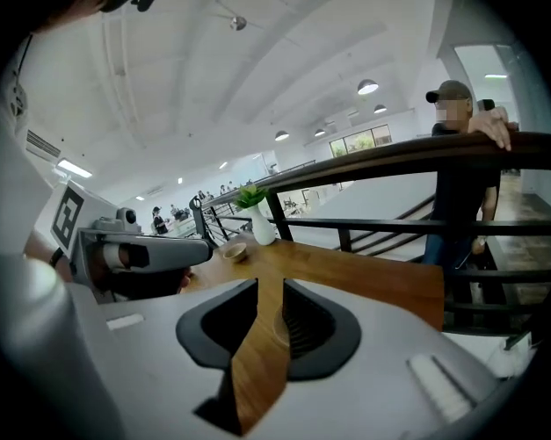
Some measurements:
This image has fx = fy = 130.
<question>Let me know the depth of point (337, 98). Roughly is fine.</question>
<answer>4.2 meters</answer>
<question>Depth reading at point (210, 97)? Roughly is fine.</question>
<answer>2.6 meters</answer>
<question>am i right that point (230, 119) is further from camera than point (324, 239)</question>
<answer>yes</answer>
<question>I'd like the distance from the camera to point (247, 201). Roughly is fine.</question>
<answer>0.6 meters</answer>
